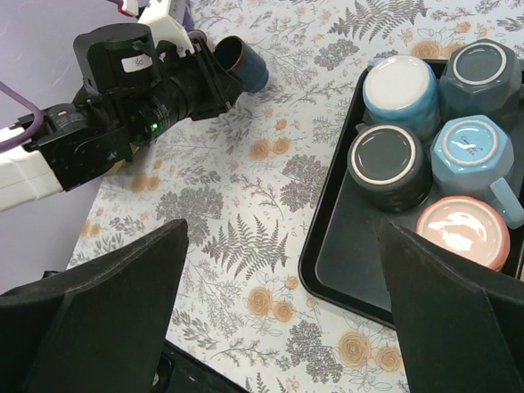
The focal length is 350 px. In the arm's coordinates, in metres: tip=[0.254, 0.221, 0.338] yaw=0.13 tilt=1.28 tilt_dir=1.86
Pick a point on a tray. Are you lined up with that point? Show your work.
Tray: pixel (339, 260)
Spot straight below the gripper: (412, 286)
Gap right in the picture ≈ -0.087 m
Gap up in the picture ≈ 0.036 m
Picture right, in the arm's axes = (cos(yaw), sin(yaw)) = (cos(0.13), sin(0.13)) = (0.992, 0.130)
Picture up, in the arm's axes = (-sin(yaw), cos(yaw)) = (-0.130, 0.992)
Move = gap right · picture right + gap up · picture up = -0.087 · (0.992, 0.130) + 0.036 · (-0.130, 0.992) = (-0.091, 0.024) m
Goal = tip + move = (0.254, 0.221) + (-0.091, 0.024) = (0.163, 0.245) m
Length of the move = √((-0.091)² + 0.024²) = 0.094 m
Lined up (within 0.02 m)? 0.094 ≥ 0.02, so no
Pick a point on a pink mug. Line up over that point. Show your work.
Pink mug: pixel (462, 225)
Spot straight below the gripper: (412, 286)
Gap right in the picture ≈ 0.066 m
Gap up in the picture ≈ 0.047 m
Picture right, in the arm's axes = (cos(yaw), sin(yaw)) = (cos(0.13), sin(0.13)) = (0.992, 0.130)
Picture up, in the arm's axes = (-sin(yaw), cos(yaw)) = (-0.130, 0.992)
Move = gap right · picture right + gap up · picture up = 0.066 · (0.992, 0.130) + 0.047 · (-0.130, 0.992) = (0.059, 0.055) m
Goal = tip + move = (0.254, 0.221) + (0.059, 0.055) = (0.313, 0.276) m
Length of the move = √(0.059² + 0.055²) = 0.081 m
Lined up already (within 0.02 m)? 0.081 ≥ 0.02, so no
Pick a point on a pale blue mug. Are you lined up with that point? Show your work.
Pale blue mug: pixel (472, 149)
Spot straight below the gripper: (412, 286)
Gap right in the picture ≈ 0.086 m
Gap up in the picture ≈ 0.112 m
Picture right, in the arm's axes = (cos(yaw), sin(yaw)) = (cos(0.13), sin(0.13)) = (0.992, 0.130)
Picture up, in the arm's axes = (-sin(yaw), cos(yaw)) = (-0.130, 0.992)
Move = gap right · picture right + gap up · picture up = 0.086 · (0.992, 0.130) + 0.112 · (-0.130, 0.992) = (0.071, 0.122) m
Goal = tip + move = (0.254, 0.221) + (0.071, 0.122) = (0.325, 0.343) m
Length of the move = √(0.071² + 0.122²) = 0.141 m
Lined up (within 0.02 m)? 0.141 ≥ 0.02, so no
